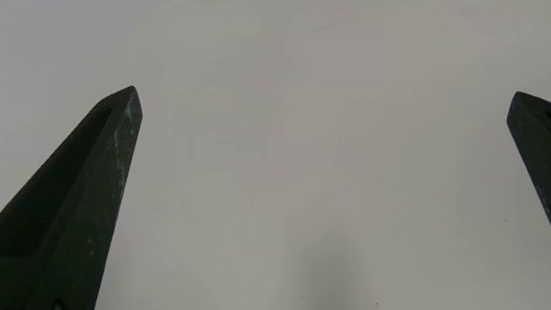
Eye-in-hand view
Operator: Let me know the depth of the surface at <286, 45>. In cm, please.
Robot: Around 32.1 centimeters.
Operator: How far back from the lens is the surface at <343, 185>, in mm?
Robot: It's roughly 257 millimeters from the lens.
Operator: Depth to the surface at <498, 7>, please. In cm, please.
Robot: Depth: 29.8 centimeters.
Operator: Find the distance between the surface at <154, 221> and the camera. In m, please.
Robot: Maybe 0.271 meters.
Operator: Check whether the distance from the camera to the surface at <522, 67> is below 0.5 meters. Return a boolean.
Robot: True
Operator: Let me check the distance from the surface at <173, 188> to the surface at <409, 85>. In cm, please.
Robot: About 14.5 centimeters, straight-line.
